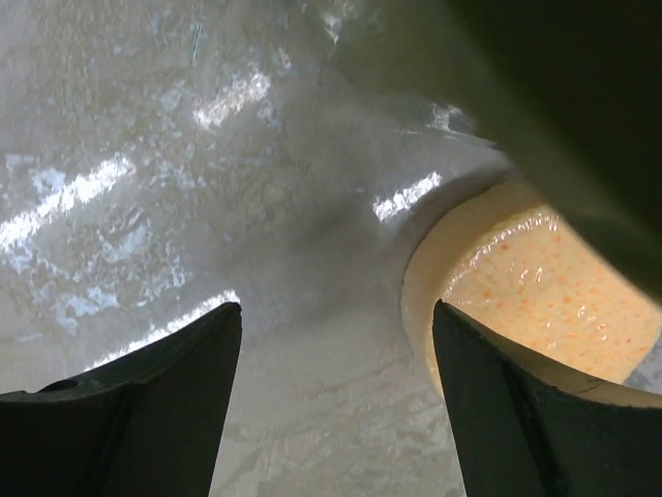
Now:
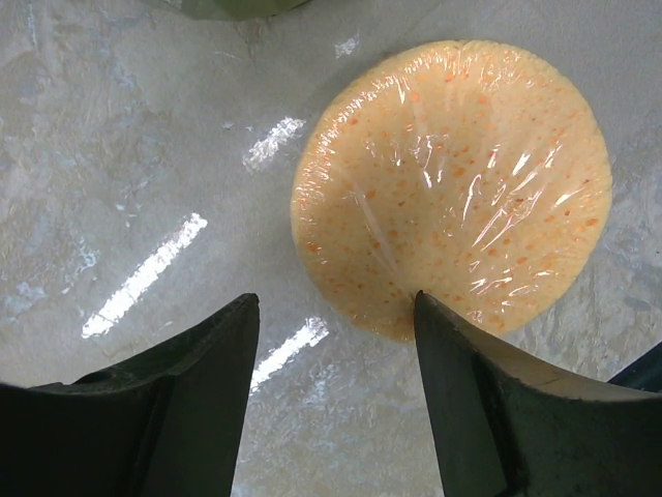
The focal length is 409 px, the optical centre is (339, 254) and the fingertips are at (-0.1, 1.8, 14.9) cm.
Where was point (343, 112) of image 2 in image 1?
[499, 235]
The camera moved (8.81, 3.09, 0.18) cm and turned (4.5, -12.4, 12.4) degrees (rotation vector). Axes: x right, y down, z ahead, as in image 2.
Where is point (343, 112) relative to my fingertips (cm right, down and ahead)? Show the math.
In image 1: (499, 235)
Lens distortion: small
With the camera's turn undone = (499, 235) rotated by (-4.5, 12.4, -12.4) degrees = (605, 219)
Shift in x = 605 - 343 = 262 px
Pixels from centre = 605 - 339 = 266 px
Depth = (focal length * move right - pixels from centre * move ahead) / shift = (409 * 8.81 - 266 * 0.18) / 262 = (3603.29 - 47.88) / 262 = 3555.41 / 262 = 13.6 cm
Right of the camera = (x - centre x) * depth / focal length = (343 - 339) * 13.6 / 409 = 0.1 cm
Down from the camera = (y - centre y) * depth / focal length = (112 - 254) * 13.6 / 409 = -4.7 cm
From the fingertips = (right, down, depth) - fingertips = (0.1, -4.7, 13.6) - (-0.1, 1.8, 14.9) = (0.2, -6.5, -1.3) cm
Between the fingers? no
